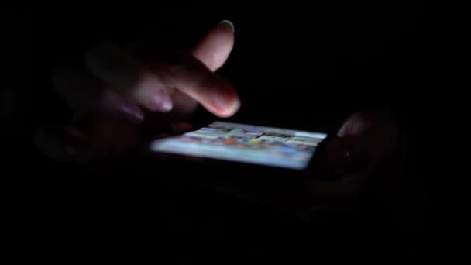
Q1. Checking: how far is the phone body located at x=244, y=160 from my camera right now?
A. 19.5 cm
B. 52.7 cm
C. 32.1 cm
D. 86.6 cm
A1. C.

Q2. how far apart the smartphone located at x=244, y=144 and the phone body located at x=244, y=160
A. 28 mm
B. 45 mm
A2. B.

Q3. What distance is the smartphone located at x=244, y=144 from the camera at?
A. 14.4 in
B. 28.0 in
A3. A.

